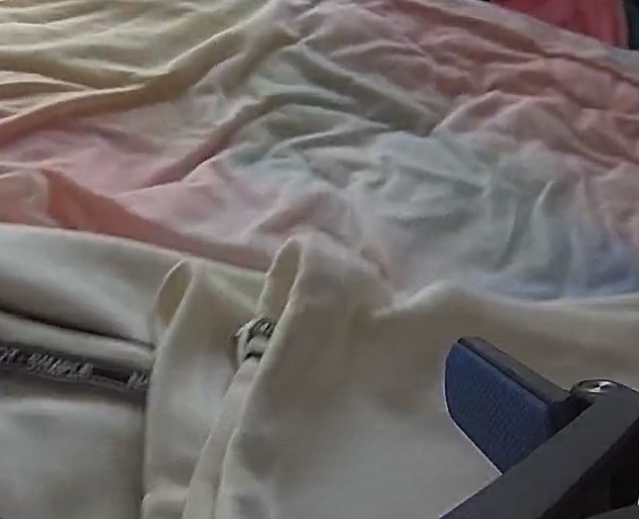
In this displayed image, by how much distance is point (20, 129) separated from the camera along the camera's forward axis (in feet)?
1.309

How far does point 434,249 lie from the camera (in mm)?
426

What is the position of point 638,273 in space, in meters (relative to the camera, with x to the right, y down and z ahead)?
(0.218, 0.015, 0.474)

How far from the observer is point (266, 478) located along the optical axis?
0.240 m

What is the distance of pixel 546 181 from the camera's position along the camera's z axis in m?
0.531

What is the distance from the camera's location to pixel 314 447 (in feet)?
0.857

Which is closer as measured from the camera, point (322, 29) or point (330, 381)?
point (330, 381)

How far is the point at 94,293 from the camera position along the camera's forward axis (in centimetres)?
28.5

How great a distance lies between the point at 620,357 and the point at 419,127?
0.276 meters

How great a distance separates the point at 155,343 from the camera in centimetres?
28.1

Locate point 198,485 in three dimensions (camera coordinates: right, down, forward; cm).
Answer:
(-3.6, 7.2, 22.6)

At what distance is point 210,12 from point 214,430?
390mm

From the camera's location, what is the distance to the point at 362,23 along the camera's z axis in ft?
2.010

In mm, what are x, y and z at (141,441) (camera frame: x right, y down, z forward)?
(-61, 65, 251)

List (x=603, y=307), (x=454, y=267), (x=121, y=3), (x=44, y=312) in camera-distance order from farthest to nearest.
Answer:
(x=121, y=3) > (x=454, y=267) > (x=603, y=307) > (x=44, y=312)

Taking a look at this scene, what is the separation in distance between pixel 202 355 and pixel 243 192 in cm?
15.6

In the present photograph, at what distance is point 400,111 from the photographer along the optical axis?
1.809ft

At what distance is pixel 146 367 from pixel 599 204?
1.267 ft

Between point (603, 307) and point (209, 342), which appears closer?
point (209, 342)

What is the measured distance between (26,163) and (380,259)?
0.193 m

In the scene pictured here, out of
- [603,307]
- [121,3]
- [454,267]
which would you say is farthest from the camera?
[121,3]

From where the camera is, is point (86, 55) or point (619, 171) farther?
point (619, 171)

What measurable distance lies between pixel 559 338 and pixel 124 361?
7.58 inches
